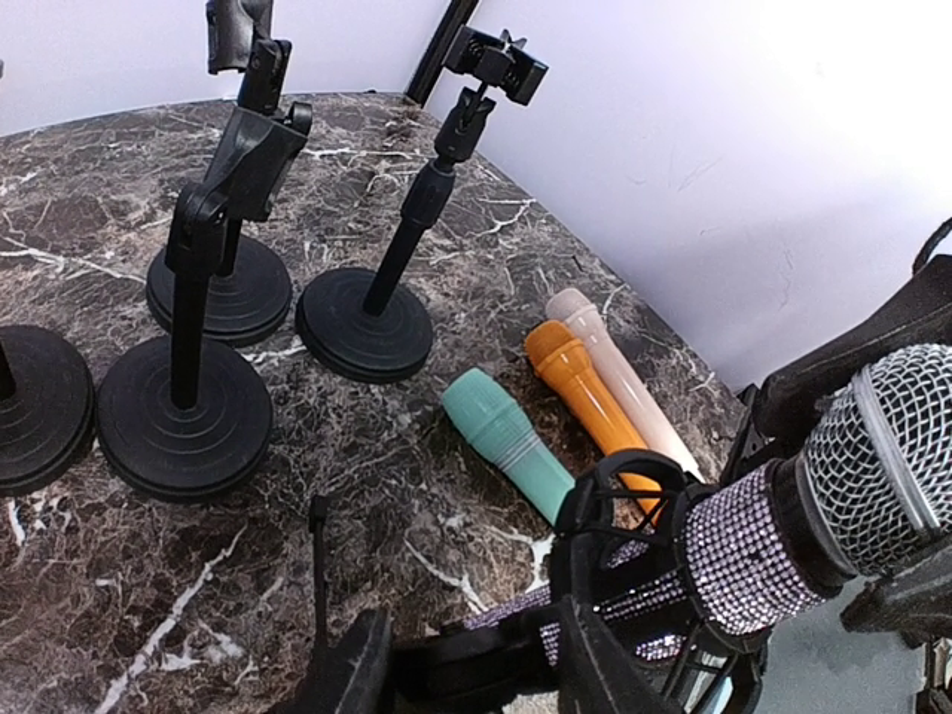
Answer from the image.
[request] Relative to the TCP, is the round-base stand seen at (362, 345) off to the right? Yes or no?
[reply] no
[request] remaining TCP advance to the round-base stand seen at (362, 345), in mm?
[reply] 266
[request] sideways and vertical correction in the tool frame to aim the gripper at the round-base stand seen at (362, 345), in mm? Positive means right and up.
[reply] -75, -49
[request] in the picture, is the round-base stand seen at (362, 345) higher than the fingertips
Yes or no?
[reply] yes
